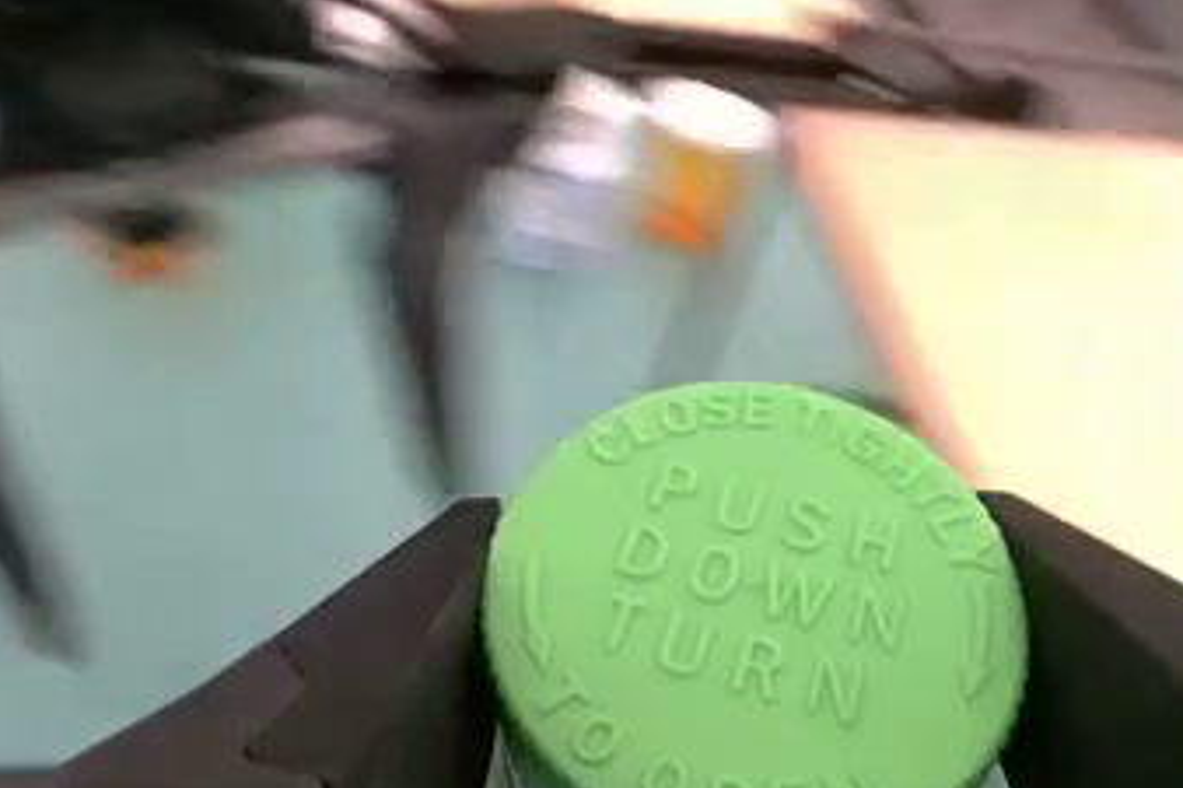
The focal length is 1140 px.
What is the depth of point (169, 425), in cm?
40.5
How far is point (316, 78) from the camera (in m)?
0.22
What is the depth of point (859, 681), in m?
0.08
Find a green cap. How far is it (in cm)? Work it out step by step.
Pixel: (757, 607)
Edge pixels: (495, 670), (1023, 670)
Apparent size = 1023 − 495 = 528 px
Physical size ≈ 3.9 cm
Depth = focal length × physical size / apparent size = 1140 × 3.9 / 528 = 8.4 cm
